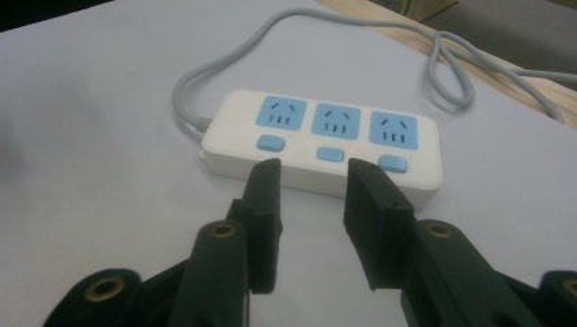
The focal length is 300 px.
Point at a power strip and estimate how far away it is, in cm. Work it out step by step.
Pixel: (309, 132)
Opposite edges: (208, 128), (439, 165)
Apparent size = √((439 − 208)² + (165 − 128)²) = 234 px
Physical size ≈ 16.5 cm
Distance = focal length × physical size ÷ apparent size = 300 × 16.5 ÷ 234 = 21.2 cm
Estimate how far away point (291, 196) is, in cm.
21.7
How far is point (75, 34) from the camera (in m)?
0.357
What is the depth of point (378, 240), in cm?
7.5
